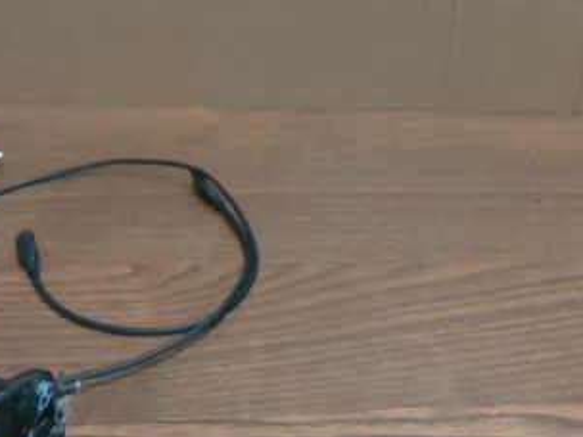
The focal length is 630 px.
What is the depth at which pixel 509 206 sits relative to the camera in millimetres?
468

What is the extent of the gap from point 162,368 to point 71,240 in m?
0.14

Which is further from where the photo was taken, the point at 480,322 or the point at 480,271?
the point at 480,271

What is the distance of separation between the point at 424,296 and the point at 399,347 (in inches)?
1.89

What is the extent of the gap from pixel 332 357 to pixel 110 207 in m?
0.21

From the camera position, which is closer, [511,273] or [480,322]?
[480,322]

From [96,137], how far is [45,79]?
3.89 inches

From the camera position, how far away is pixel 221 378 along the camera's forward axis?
328 mm

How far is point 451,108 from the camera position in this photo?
61.8cm

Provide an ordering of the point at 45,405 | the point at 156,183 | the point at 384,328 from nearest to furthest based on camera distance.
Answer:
the point at 45,405 → the point at 384,328 → the point at 156,183

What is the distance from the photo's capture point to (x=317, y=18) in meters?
0.58

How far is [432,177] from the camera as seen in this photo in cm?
50.6

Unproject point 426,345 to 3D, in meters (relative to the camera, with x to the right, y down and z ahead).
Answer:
(0.076, 0.071, 0.344)

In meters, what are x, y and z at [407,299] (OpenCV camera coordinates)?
(0.071, 0.050, 0.377)

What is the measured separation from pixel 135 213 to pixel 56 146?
13.6 cm

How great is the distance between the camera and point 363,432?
0.30 meters

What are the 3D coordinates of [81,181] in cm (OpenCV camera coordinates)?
(-15.7, -2.9, 49.7)

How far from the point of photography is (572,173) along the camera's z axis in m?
0.51

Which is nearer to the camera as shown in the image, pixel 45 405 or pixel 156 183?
pixel 45 405

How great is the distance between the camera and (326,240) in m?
0.43

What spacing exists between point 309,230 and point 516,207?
0.536ft

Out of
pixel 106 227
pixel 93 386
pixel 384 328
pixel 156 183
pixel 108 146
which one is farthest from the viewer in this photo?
pixel 108 146

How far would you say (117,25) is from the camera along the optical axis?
0.58 meters
